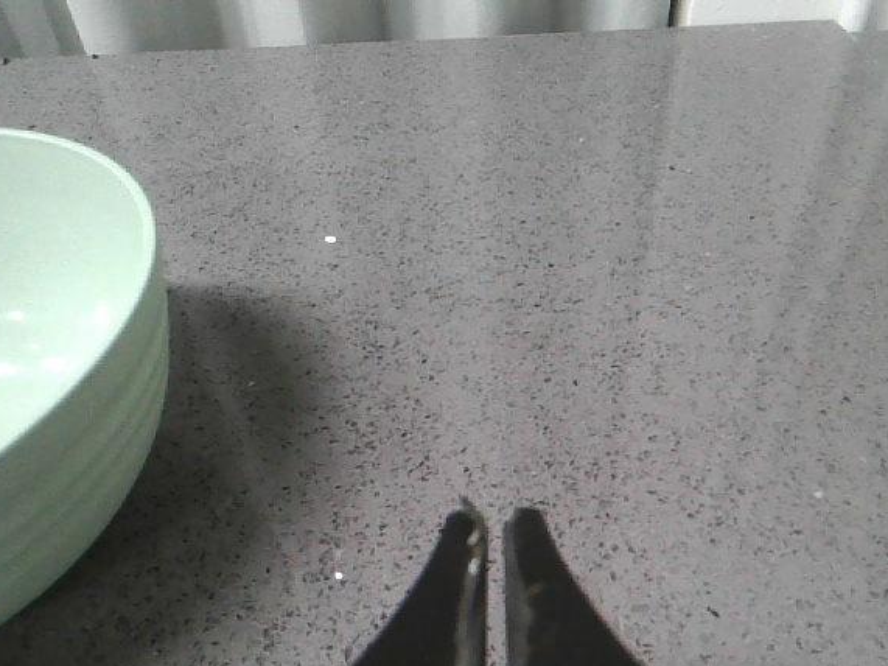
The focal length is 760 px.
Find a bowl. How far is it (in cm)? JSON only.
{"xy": [53, 358], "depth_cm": 29.6}
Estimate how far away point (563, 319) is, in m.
0.334
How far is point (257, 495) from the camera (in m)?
0.268
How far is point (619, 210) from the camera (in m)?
0.394
